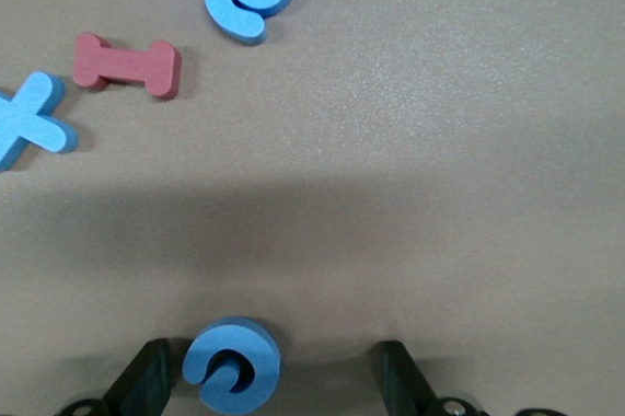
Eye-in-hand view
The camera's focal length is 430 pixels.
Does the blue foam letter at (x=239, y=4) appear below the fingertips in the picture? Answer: No.
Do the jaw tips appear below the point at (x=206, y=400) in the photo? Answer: No.
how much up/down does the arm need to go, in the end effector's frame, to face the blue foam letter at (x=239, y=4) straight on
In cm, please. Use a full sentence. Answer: In the end effector frame, the vertical misalignment between the approach axis and the blue foam letter at (x=239, y=4) is 12.3 centimeters up.
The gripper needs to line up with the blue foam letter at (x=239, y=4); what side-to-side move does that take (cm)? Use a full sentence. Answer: For the fingers to line up with the blue foam letter at (x=239, y=4), the hand should shift 0.9 centimeters to the left.
